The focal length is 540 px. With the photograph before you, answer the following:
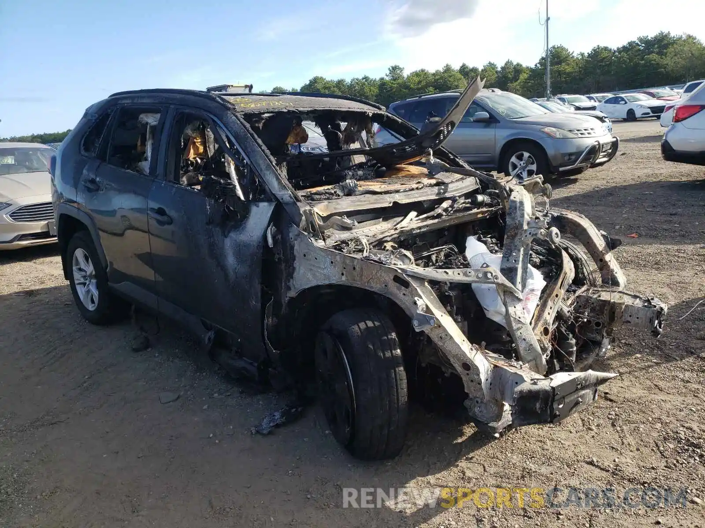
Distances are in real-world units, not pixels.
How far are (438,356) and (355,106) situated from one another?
259cm

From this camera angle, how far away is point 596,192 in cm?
899

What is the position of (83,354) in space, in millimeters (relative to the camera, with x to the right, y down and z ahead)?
(-2253, 760, 4562)

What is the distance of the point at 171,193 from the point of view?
3707 millimetres

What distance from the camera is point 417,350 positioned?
9.65ft

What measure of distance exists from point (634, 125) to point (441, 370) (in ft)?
87.1

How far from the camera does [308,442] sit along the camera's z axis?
3160 millimetres

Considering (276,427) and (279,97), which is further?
(279,97)

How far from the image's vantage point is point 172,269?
12.5ft

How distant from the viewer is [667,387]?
11.0 ft

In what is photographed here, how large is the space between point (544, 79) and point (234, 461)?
186ft

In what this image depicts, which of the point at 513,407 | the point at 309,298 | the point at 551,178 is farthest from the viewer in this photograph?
the point at 551,178

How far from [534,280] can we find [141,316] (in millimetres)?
3805

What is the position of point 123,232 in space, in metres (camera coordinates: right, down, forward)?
(-1.77, -0.25, 4.20)

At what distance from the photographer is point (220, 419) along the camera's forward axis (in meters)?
3.46

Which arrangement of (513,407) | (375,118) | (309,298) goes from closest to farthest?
(513,407) → (309,298) → (375,118)

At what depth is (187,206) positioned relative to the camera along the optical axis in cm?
356

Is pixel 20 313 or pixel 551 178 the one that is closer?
pixel 20 313

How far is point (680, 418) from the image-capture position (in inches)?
120

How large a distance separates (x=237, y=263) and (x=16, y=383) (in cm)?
230

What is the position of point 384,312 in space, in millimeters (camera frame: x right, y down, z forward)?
(178, 268, 3025)

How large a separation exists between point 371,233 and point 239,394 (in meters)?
1.53

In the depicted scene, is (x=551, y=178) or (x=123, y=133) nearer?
(x=123, y=133)
